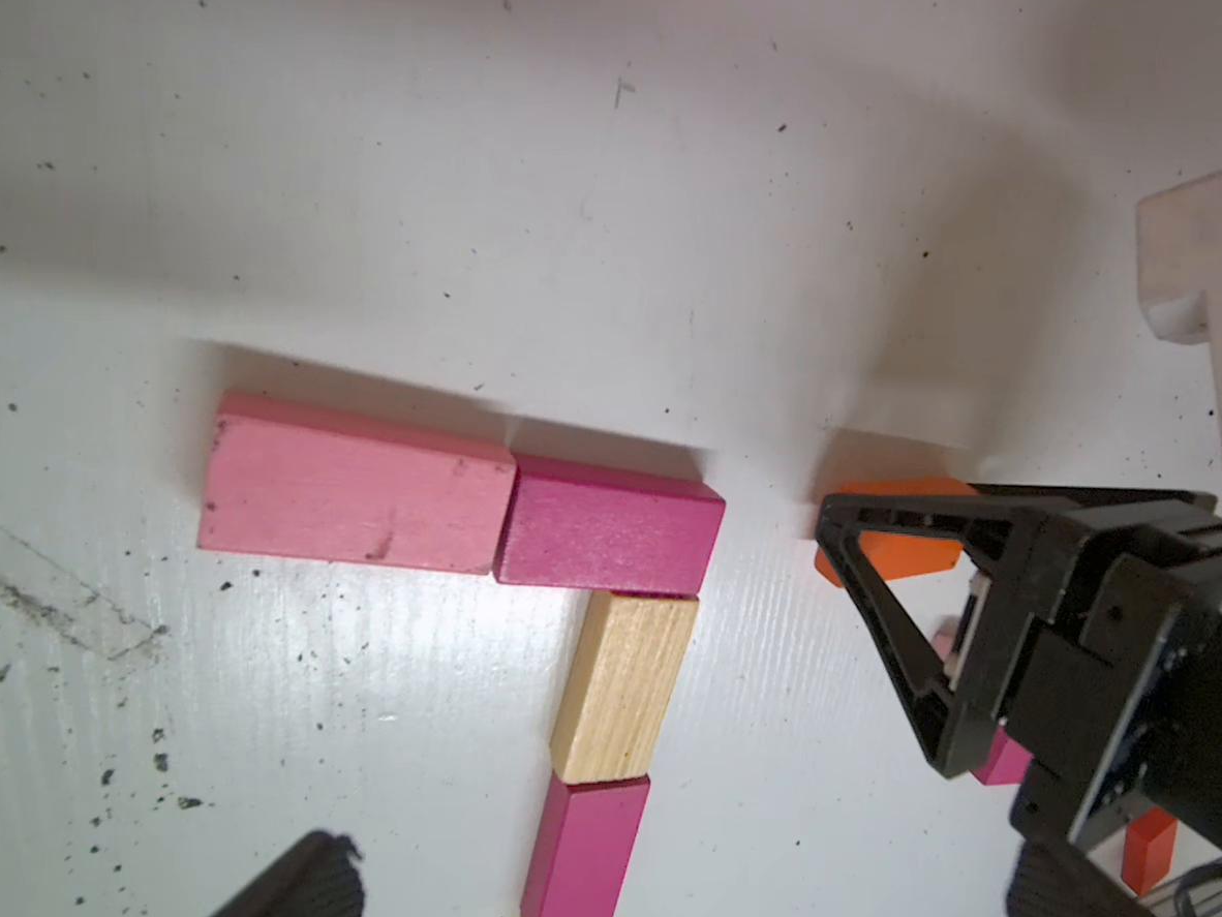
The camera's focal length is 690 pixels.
The plain wood block near (634,637) is roughly 1.3 in across.
Between the pink block near (324,486) and the plain wood block near (634,637), the one that comes first in depth is the pink block.
From the lens, the orange block near (889,546) is about 9.1 in away.
Physically, the plain wood block near (634,637) is about 2.3 in in length.
Side to side, the width of the pink block near (324,486) is about 1.2 in.
